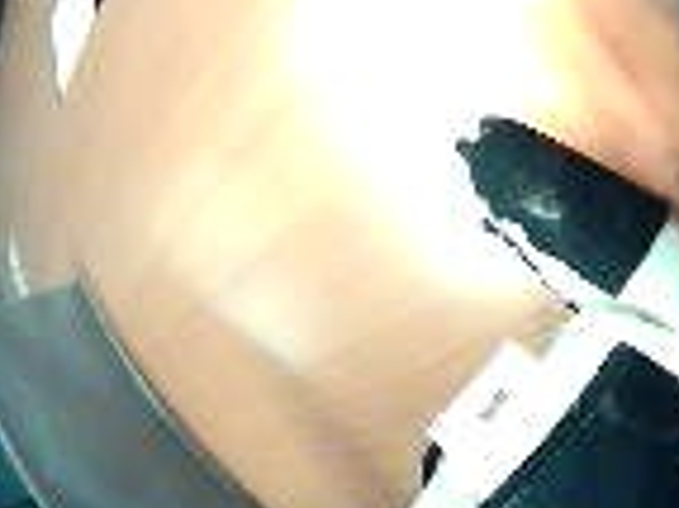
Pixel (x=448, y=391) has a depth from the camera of 0.161 m.
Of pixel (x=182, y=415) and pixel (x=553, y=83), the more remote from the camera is pixel (x=182, y=415).
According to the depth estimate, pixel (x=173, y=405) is 0.337 m from the camera.
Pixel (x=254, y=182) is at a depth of 0.189 m.
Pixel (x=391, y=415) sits 0.185 m from the camera.
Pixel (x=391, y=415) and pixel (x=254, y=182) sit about 0.140 m from each other.
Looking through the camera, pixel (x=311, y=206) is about 0.172 m away.
